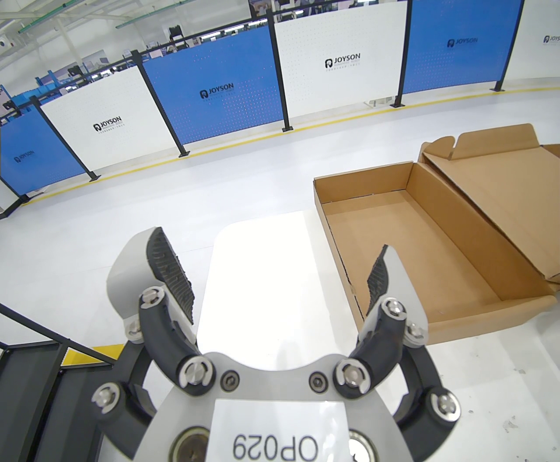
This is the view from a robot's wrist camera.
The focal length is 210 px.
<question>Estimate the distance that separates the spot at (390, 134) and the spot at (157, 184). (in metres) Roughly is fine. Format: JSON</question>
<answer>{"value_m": 2.4}</answer>
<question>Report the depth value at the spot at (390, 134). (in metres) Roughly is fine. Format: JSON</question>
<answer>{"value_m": 2.0}</answer>
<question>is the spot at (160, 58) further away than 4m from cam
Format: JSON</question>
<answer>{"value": false}</answer>
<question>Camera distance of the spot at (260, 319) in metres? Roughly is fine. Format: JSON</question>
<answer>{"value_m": 0.3}</answer>
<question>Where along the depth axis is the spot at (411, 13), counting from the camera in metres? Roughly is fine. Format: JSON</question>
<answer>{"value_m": 1.8}</answer>
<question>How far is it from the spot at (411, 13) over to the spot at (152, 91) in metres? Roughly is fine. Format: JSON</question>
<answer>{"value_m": 2.7}</answer>
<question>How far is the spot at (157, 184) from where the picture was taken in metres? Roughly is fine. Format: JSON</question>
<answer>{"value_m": 2.2}</answer>
